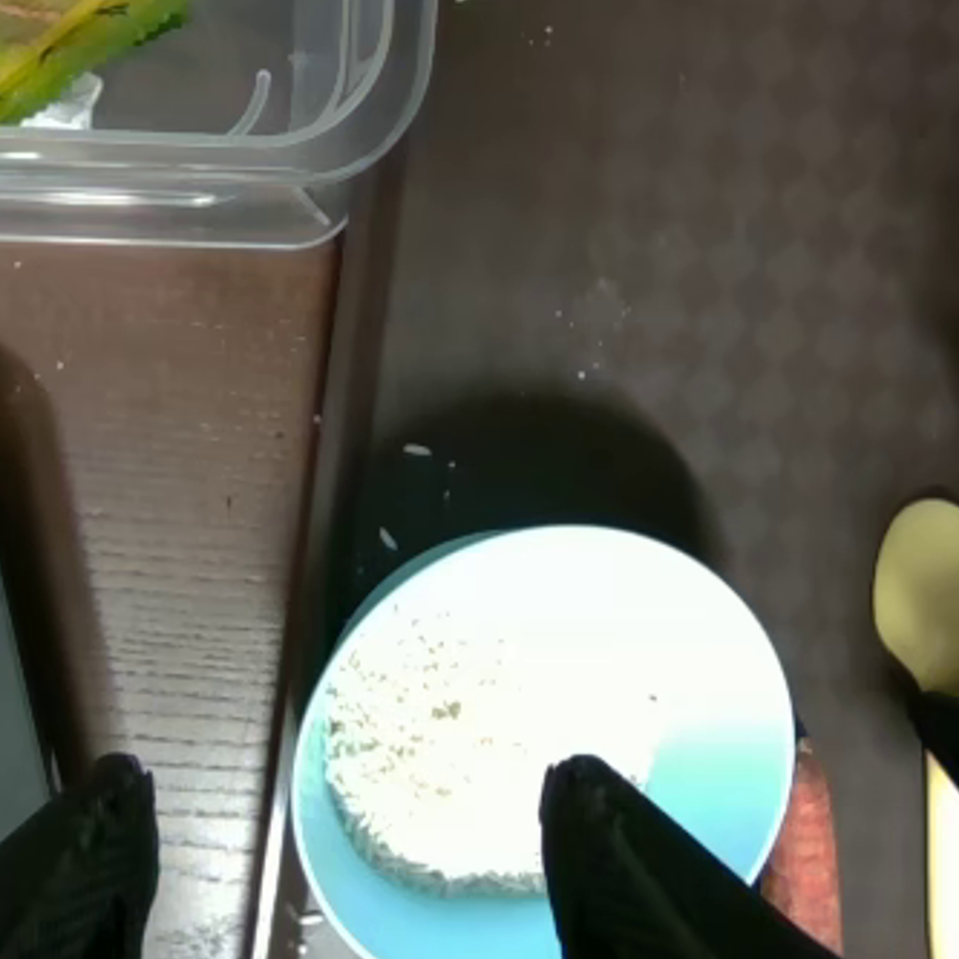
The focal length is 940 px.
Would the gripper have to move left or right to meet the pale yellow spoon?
right
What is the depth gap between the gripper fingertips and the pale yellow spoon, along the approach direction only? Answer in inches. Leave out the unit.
6
